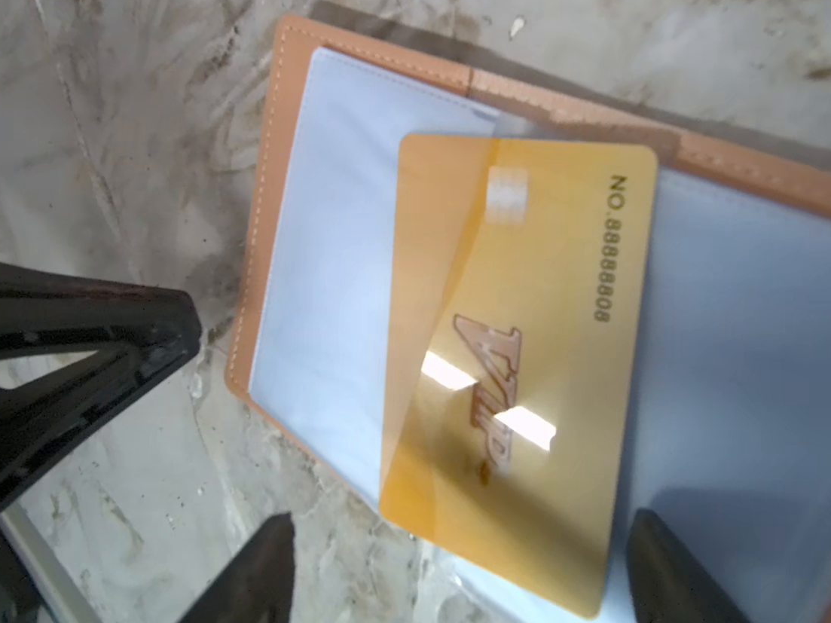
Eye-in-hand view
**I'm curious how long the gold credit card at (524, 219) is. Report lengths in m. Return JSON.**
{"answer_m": 0.084}

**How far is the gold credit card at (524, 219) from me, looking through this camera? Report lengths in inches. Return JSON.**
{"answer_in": 3.8}

